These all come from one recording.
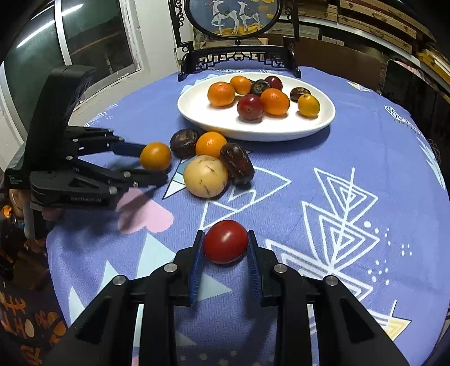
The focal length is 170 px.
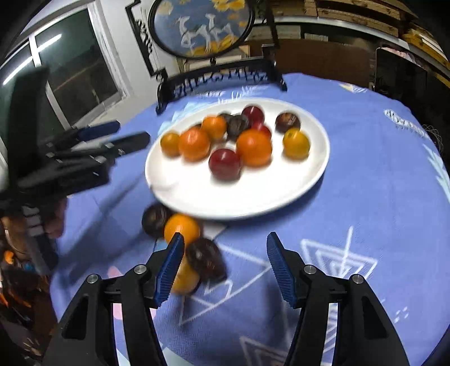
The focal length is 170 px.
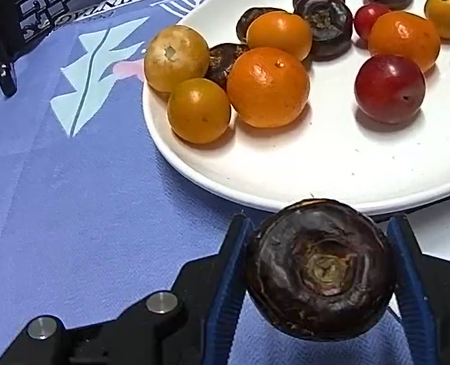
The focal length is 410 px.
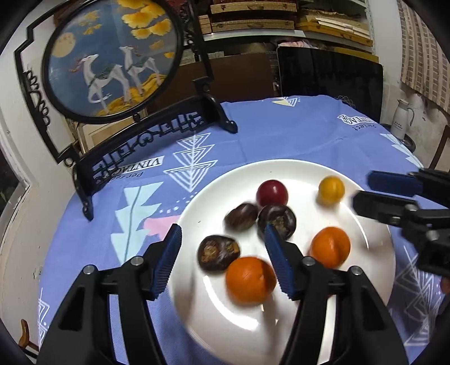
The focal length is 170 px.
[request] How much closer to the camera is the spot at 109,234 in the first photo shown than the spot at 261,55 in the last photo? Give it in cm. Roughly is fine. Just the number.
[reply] 68
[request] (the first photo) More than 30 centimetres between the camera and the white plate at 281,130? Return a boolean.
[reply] False
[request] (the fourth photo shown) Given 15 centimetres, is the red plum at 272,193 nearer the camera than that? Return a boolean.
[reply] False
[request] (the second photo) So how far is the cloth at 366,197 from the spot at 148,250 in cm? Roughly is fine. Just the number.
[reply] 27
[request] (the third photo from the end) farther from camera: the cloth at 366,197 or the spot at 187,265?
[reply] cloth at 366,197
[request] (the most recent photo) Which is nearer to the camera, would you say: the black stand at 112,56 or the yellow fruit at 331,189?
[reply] yellow fruit
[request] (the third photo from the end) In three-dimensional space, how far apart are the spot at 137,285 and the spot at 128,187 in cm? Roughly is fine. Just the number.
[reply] 25
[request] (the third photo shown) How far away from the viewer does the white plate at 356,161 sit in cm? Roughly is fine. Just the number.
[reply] 21
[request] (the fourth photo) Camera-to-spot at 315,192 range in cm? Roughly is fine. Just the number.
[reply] 22
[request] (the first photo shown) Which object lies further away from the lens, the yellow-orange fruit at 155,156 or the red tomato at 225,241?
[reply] yellow-orange fruit
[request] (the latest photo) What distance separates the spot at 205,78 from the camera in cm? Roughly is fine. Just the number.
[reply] 35
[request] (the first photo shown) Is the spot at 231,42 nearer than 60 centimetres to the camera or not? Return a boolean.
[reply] False
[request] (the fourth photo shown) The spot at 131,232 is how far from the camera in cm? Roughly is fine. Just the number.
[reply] 23
